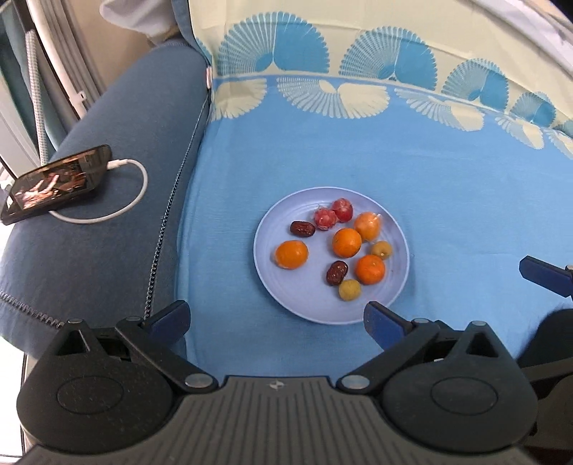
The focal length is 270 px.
- range to the patterned cloth at pixel (430, 179): 0.405 metres
- range to the phone at pixel (57, 182): 0.207 metres
- range to the surface at (309, 267): 0.327 metres
- range to the pale blue plate at pixel (322, 308): 0.298 metres
- range to the surface at (259, 212): 0.379 metres
- range to the surface at (468, 233): 0.344 metres
- range to the surface at (503, 282): 0.294 metres
